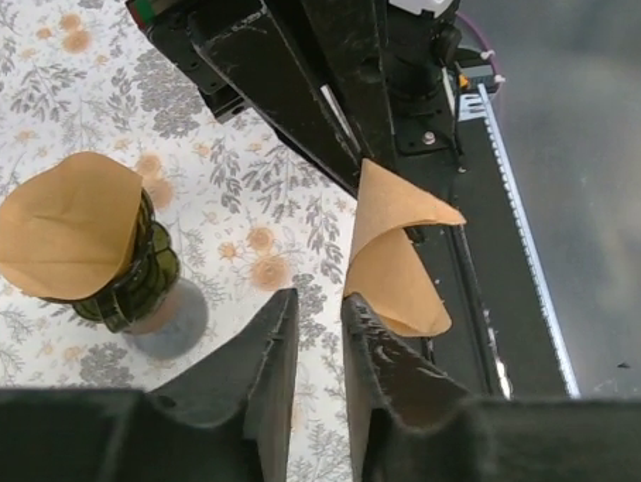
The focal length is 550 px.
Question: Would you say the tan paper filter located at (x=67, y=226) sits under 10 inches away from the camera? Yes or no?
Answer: no

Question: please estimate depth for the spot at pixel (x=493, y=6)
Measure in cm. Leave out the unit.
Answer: 71.8

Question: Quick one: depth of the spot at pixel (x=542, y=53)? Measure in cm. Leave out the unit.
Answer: 68.1

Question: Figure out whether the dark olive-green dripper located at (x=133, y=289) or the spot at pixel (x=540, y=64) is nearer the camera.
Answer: dark olive-green dripper located at (x=133, y=289)

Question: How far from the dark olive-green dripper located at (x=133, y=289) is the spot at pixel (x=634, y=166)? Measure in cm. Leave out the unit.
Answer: 54.2

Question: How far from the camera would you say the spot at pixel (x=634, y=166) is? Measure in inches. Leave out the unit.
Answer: 23.9

